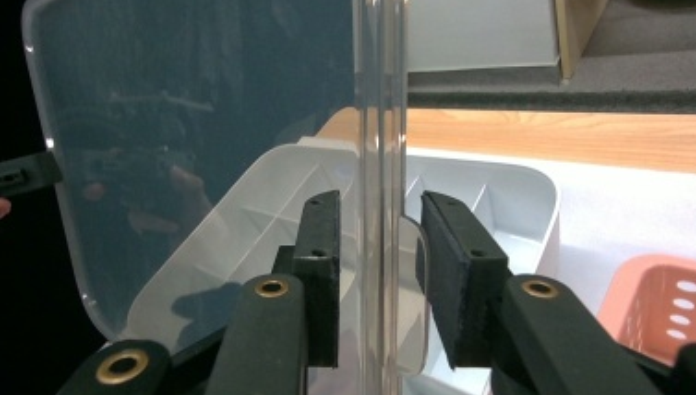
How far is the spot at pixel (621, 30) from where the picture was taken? approximately 1411 mm
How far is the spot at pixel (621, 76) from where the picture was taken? approximately 1246 mm
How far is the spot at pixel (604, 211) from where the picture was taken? approximately 319 mm
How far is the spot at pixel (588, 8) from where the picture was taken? approximately 1382 mm
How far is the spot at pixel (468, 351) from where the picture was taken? approximately 80 mm
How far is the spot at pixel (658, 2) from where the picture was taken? approximately 1424 mm
